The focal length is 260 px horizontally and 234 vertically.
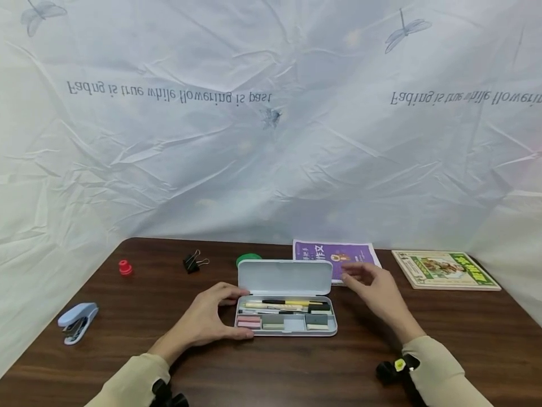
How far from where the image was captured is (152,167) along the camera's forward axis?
0.596 meters

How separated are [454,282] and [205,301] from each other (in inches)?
22.93

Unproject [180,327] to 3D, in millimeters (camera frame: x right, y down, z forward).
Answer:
(-158, 239, 457)

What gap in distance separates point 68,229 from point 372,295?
633 mm

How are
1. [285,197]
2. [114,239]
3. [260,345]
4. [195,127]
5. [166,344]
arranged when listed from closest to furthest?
1. [166,344]
2. [260,345]
3. [195,127]
4. [285,197]
5. [114,239]

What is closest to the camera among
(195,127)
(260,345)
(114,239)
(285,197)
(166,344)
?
(166,344)

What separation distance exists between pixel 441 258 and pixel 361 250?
0.716ft

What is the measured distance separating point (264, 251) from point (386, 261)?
34.2 centimetres

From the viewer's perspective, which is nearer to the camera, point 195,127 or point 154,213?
point 195,127

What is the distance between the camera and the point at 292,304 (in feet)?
1.843

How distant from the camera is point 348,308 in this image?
1.855 feet

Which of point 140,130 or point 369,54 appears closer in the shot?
point 369,54

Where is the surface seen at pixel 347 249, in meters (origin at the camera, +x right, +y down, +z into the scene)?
(0.212, 0.141, 0.724)

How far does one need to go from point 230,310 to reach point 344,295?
0.842ft

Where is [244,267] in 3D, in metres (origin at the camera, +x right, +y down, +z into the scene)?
(-0.056, 0.153, 0.563)

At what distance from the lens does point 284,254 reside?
2.583 ft

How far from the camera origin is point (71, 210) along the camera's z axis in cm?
57.3

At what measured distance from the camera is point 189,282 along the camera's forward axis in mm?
617

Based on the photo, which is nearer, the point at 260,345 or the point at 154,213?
the point at 260,345

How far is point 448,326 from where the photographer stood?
21.61 inches

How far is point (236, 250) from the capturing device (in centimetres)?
77.1

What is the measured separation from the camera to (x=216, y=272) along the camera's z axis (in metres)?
0.660

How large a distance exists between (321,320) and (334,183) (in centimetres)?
32.0
